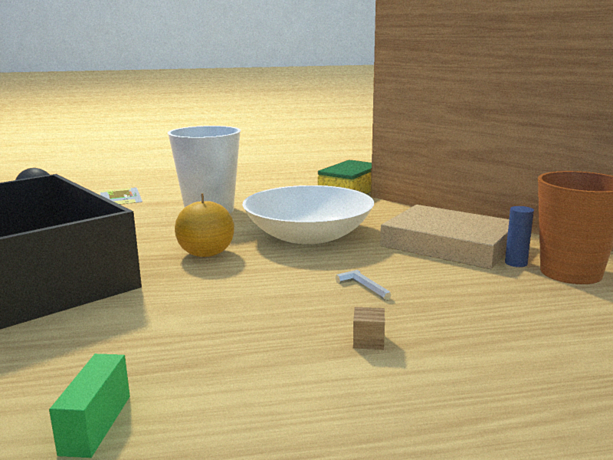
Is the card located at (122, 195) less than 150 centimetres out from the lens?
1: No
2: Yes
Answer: 2
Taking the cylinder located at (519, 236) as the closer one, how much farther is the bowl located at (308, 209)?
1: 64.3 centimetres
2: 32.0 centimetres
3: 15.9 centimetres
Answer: 3
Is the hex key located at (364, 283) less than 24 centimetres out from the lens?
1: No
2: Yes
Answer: 1
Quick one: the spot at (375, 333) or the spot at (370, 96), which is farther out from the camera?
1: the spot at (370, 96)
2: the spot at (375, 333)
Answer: 1
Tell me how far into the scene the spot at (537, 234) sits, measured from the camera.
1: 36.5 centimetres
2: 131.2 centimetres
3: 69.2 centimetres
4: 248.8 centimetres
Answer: 3
